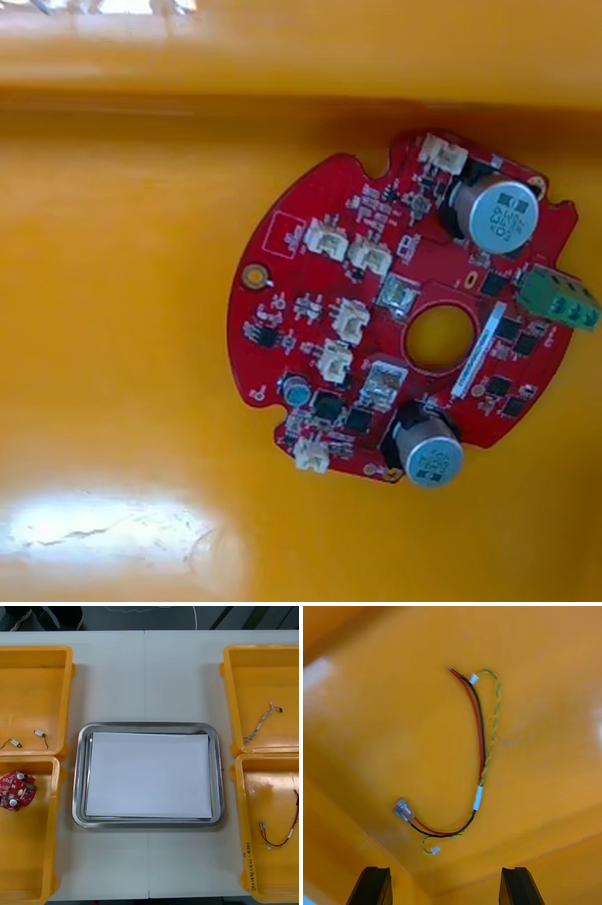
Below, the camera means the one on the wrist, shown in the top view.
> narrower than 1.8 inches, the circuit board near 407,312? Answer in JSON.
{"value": false}
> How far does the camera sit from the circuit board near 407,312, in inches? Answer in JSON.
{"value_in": 6.0}
